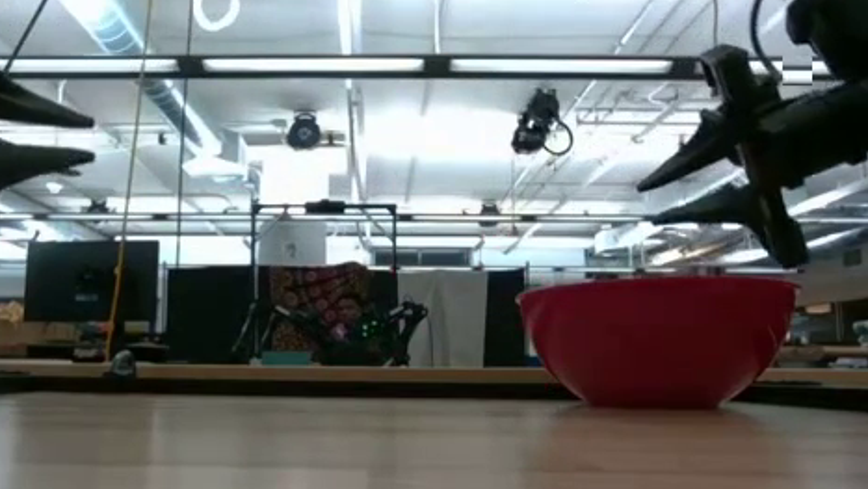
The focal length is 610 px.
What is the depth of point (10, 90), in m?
0.419
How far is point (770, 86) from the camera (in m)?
0.502
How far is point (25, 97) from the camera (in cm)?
41.9
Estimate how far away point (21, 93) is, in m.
0.422
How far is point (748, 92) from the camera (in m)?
0.434
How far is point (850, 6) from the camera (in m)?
0.443
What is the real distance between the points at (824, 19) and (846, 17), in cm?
1.5
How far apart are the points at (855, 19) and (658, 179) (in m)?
0.167
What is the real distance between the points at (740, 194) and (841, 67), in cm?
11.8
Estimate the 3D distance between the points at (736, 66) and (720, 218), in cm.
11.7
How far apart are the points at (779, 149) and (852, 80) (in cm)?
6.9
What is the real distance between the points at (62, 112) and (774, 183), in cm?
54.0
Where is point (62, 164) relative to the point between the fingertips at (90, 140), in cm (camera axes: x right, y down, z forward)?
-1.7, 1.9, -0.6
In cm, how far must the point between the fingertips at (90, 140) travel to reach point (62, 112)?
2.7
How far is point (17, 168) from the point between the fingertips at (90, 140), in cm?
5.3
